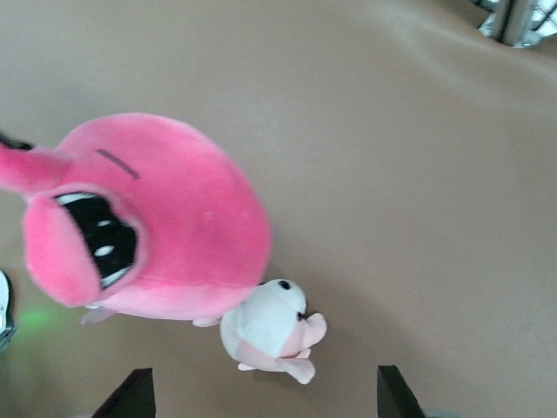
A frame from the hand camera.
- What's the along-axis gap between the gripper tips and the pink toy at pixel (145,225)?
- About 45 millimeters
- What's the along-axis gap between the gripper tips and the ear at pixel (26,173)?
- About 40 millimeters
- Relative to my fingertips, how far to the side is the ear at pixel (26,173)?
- Left by 124 millimeters
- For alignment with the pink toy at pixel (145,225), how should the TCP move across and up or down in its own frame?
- Left by 66 millimeters; up by 60 millimeters
